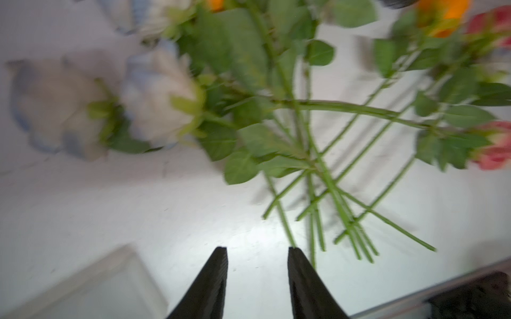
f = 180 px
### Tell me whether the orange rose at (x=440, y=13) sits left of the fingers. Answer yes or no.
no

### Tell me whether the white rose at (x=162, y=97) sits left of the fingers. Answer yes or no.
yes

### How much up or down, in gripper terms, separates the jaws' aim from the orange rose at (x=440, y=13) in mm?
144 mm up in the tool frame.

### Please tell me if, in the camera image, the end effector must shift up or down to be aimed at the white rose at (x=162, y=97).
Shift up.

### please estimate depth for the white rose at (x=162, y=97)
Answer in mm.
The white rose at (x=162, y=97) sits about 131 mm away.

